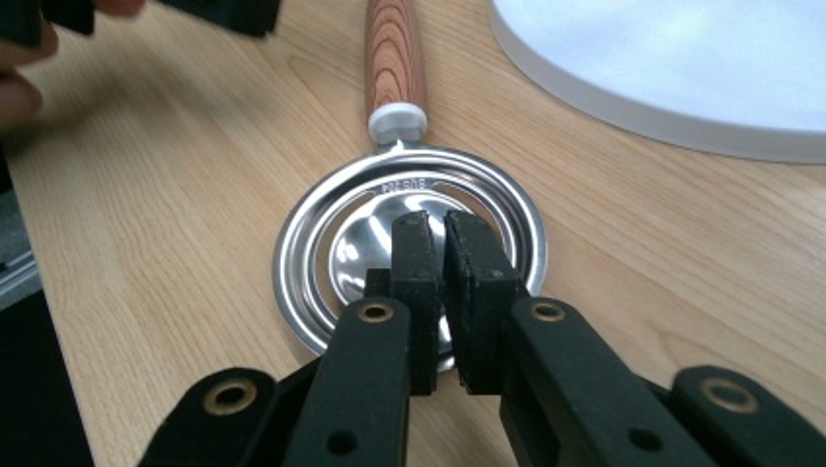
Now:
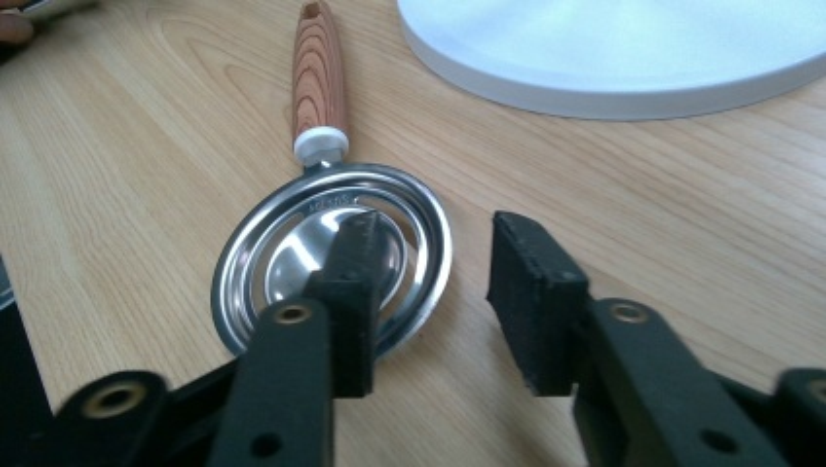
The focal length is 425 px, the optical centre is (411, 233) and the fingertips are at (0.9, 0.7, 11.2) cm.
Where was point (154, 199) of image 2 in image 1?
[212, 208]
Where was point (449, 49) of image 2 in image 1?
[551, 53]
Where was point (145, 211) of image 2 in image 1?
[201, 222]
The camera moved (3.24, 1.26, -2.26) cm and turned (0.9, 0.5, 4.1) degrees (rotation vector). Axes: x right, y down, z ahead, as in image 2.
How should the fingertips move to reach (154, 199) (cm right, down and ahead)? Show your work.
In image 1: (212, 208)
Lens distortion: small
Corrected for the turn = (212, 208) rotated by (-0.9, -0.5, -4.1) degrees = (207, 229)
Parallax in x = 207 − 154 = 53 px
Pixels from centre = 207 − 411 = -204 px
Depth = (focal length × move right − pixels from centre × move ahead) / parallax = (425 × 3.24 − (-204) × (-2.26)) / 53 = (1377 − 461.04) / 53 = 915.96 / 53 = 17.3 cm
Right of the camera = (x − centre x) × depth / focal length = (154 − 411) × 17.3 / 425 = -10.5 cm
Down from the camera = (y − centre y) × depth / focal length = (199 − 233) × 17.3 / 425 = -1.4 cm
Offset = (right, down, depth) − fingertips = (-10.5, -1.4, 17.3) − (0.9, 0.7, 11.2) = (-11.4, -2.1, 6.1) cm
Between the fingers? no
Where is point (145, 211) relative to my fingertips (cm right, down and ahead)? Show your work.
In image 1: (201, 222)
Lens distortion: small
Corrected for the turn = (201, 222) rotated by (-0.9, -0.5, -4.1) degrees = (196, 244)
Parallax in x = 196 − 145 = 51 px
Pixels from centre = 196 − 411 = -215 px
Depth = (focal length × move right − pixels from centre × move ahead) / parallax = (425 × 3.24 − (-215) × (-2.26)) / 51 = (1377 − 485.9) / 51 = 891.1 / 51 = 17.5 cm
Right of the camera = (x − centre x) × depth / focal length = (145 − 411) × 17.5 / 425 = -11.0 cm
Down from the camera = (y − centre y) × depth / focal length = (211 − 233) × 17.5 / 425 = -0.9 cm
Offset = (right, down, depth) − fingertips = (-11.0, -0.9, 17.5) − (0.9, 0.7, 11.2) = (-11.9, -1.6, 6.3) cm
Between the fingers? no
